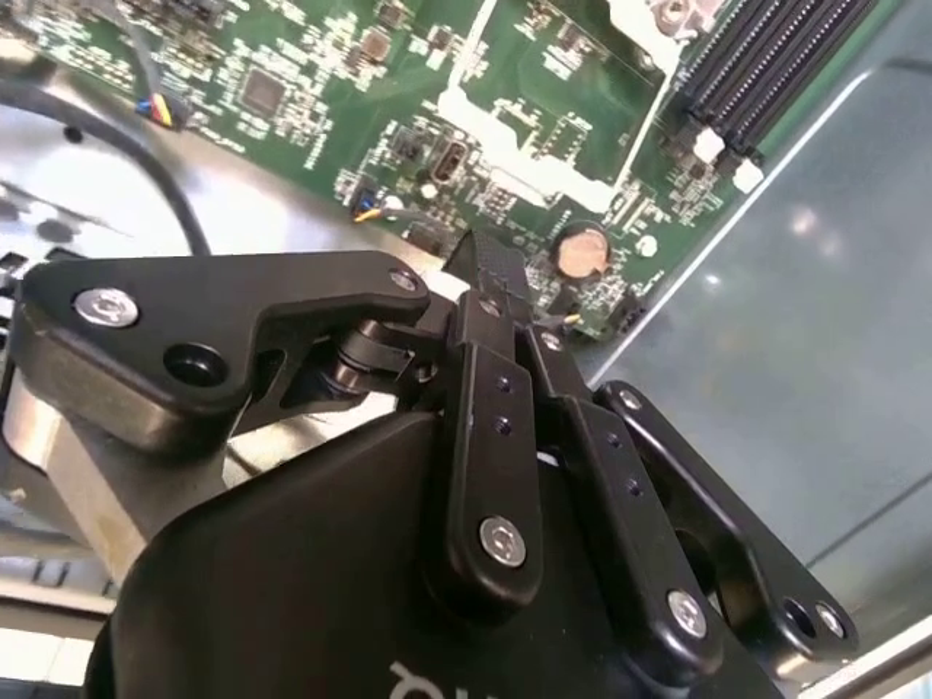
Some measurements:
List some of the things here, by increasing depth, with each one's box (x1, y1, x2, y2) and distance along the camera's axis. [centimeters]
1. black cable: [93, 0, 163, 99], 16.6 cm
2. green circuit board: [31, 0, 738, 338], 18.0 cm
3. black cable: [357, 208, 456, 236], 18.1 cm
4. black memory slot: [719, 0, 864, 141], 18.6 cm
5. black memory slot: [682, 0, 783, 98], 18.7 cm
6. black memory slot: [706, 0, 833, 124], 19.3 cm
7. black memory slot: [735, 0, 878, 150], 19.9 cm
8. black cable: [0, 79, 211, 256], 20.7 cm

